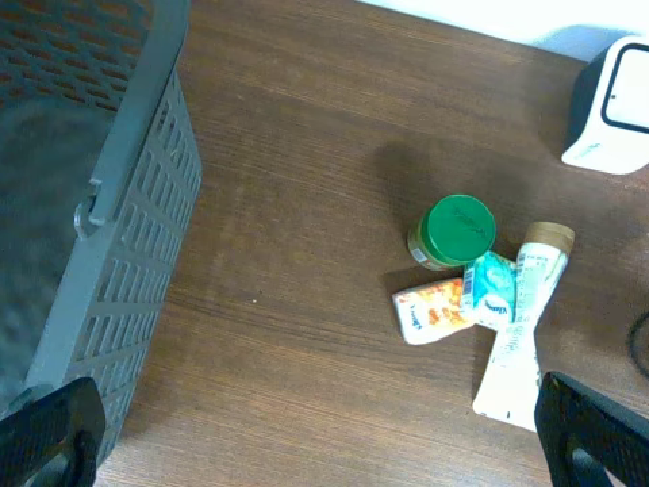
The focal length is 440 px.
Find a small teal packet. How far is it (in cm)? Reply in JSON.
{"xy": [488, 298], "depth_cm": 45.1}
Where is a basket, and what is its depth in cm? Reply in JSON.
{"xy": [46, 164], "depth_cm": 46.6}
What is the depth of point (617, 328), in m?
0.495
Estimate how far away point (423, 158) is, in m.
0.519
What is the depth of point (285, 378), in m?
0.470
